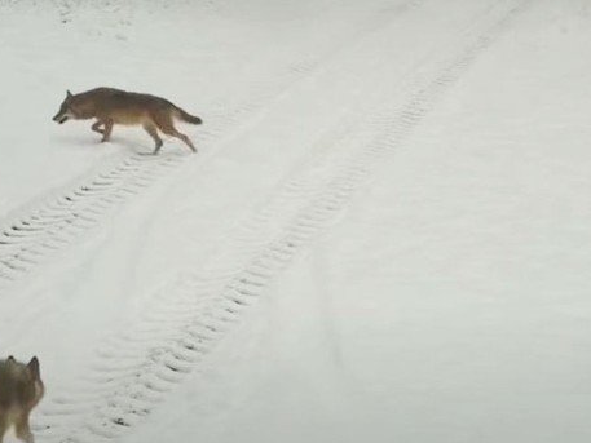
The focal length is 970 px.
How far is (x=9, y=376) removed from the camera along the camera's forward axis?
6.22 metres

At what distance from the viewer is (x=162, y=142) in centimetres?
1300

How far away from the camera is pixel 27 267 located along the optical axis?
9642mm

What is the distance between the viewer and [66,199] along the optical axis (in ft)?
37.0

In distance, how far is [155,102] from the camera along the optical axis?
1272 centimetres

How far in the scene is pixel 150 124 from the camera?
12688mm
